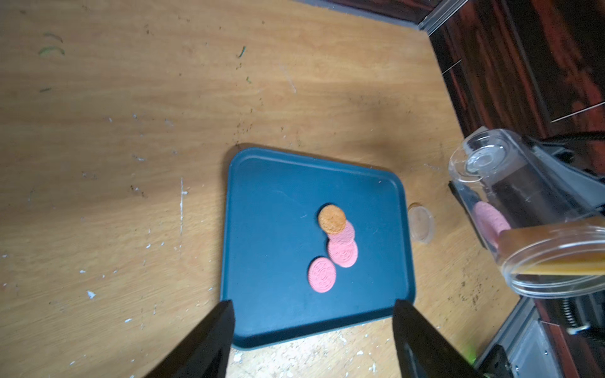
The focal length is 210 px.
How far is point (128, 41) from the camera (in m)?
0.250
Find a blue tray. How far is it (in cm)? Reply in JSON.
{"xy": [280, 186], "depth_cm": 29.6}
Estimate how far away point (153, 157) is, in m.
0.237
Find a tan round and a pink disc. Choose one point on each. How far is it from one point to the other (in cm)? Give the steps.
Tan round: pixel (331, 218), depth ~ 31.1 cm
Pink disc: pixel (322, 269), depth ~ 29.5 cm
Offset in the image plane ~ 6.6 cm
Depth offset = 31.1 - 29.5 = 1.6 cm
Distance = sqrt(offset in the image plane**2 + depth offset**2) = sqrt(6.6**2 + 1.6**2) = 6.8 cm
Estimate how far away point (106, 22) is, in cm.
24.4
